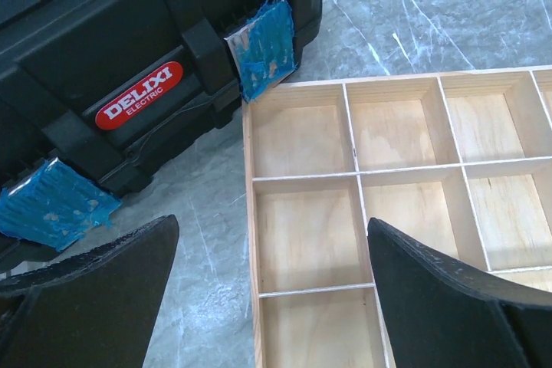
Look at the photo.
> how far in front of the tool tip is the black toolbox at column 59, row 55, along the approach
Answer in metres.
Estimated 0.104 m.
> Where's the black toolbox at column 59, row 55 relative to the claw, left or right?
Hmm, left.
